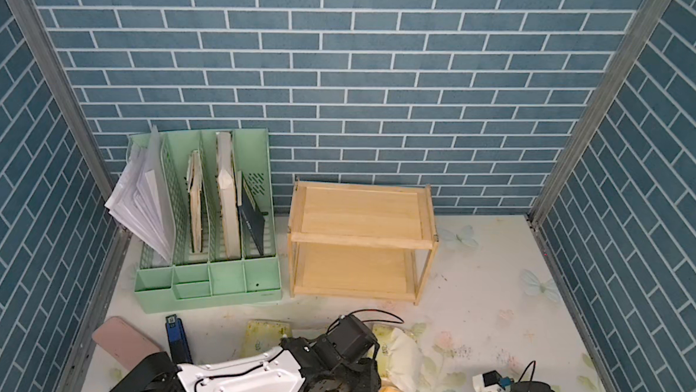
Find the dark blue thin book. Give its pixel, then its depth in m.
(253, 220), 1.044 m
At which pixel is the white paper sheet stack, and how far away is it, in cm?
(143, 198), 90.3 cm
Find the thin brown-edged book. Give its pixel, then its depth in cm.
(195, 169), 103.1 cm
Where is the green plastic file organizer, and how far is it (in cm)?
(225, 239), 106.0 cm
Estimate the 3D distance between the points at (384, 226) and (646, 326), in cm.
55.8
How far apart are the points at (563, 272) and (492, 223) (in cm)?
22.4
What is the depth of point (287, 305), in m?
1.05
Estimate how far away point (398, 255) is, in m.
1.14
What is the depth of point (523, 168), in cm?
115.4
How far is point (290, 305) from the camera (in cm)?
105.8
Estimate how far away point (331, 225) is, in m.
0.93
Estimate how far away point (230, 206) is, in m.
0.99
